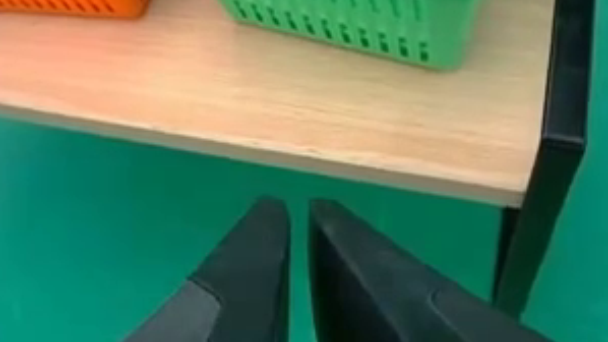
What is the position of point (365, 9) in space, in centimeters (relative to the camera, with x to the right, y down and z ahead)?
(1.9, -5.2, 21.1)

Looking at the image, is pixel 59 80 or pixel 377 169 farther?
pixel 59 80

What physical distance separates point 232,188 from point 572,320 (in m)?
0.191

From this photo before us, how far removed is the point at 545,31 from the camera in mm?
239

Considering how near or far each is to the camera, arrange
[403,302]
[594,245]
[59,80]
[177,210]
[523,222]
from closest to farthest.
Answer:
[403,302]
[523,222]
[59,80]
[594,245]
[177,210]

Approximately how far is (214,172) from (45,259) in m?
0.116

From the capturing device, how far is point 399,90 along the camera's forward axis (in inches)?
9.26

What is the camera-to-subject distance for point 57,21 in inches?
10.89

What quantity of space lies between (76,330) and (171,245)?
71mm

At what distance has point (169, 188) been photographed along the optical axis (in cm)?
40.5

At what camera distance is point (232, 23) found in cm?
26.3

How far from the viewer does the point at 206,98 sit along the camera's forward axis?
0.245 meters

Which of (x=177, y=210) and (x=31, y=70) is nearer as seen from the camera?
(x=31, y=70)

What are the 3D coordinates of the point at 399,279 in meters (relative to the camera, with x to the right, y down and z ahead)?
(0.010, 0.012, 0.075)

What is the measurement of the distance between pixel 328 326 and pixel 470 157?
0.139 metres

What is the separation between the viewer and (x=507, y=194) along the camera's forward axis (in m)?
0.215

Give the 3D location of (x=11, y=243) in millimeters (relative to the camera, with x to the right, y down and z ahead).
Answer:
(-185, 46, 403)

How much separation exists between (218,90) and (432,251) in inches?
6.53

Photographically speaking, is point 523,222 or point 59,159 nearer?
point 523,222

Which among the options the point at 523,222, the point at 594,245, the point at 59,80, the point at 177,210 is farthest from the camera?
the point at 177,210

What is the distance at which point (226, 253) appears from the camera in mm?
82

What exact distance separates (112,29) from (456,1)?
0.147 metres

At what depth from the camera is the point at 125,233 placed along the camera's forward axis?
0.394 meters
